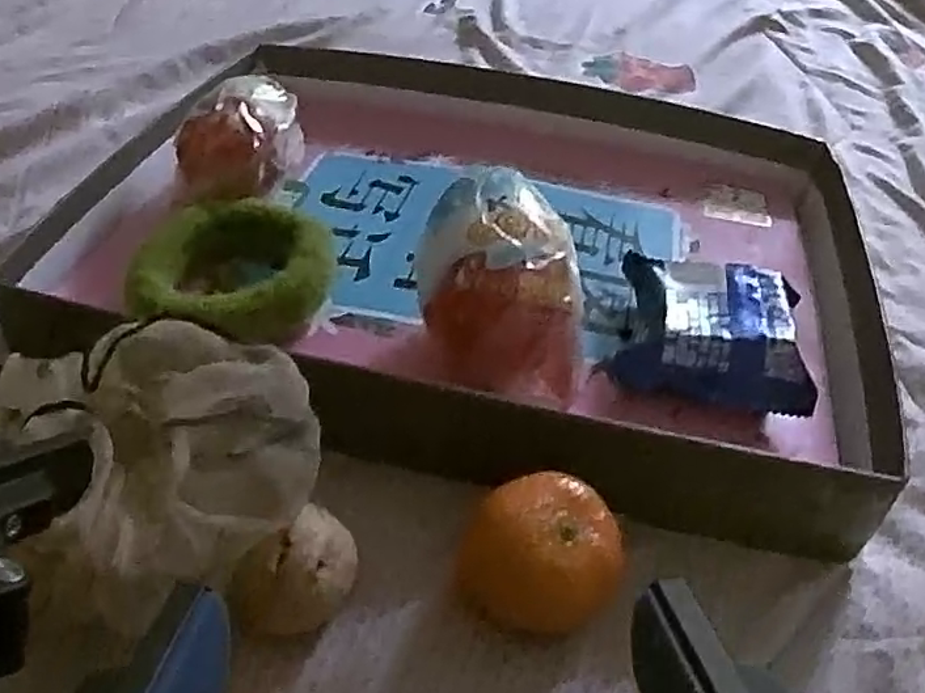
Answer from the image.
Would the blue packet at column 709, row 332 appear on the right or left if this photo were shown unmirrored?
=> right
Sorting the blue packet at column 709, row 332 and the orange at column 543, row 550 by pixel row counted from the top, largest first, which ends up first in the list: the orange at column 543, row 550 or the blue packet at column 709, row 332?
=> the orange
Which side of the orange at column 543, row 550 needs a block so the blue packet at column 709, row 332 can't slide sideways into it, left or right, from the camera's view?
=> right
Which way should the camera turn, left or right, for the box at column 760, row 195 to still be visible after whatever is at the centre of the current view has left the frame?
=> right
